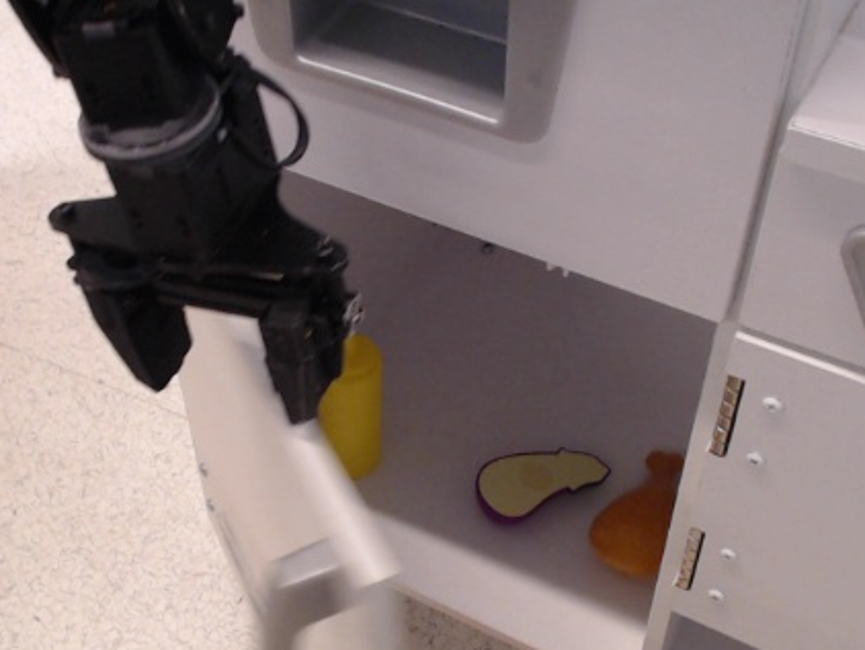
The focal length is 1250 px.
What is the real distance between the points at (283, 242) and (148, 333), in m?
0.073
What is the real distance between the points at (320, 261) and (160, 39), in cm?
7.8
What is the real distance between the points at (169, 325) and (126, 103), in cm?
11.1
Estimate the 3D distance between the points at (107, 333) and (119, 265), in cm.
2.4
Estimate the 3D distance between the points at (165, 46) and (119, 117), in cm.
2.6
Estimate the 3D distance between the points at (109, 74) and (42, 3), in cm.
2.6
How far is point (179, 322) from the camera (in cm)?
43.1
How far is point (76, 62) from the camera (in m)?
0.323
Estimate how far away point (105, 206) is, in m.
0.394
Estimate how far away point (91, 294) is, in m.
0.395
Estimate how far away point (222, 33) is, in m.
0.344
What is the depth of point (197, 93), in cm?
34.5
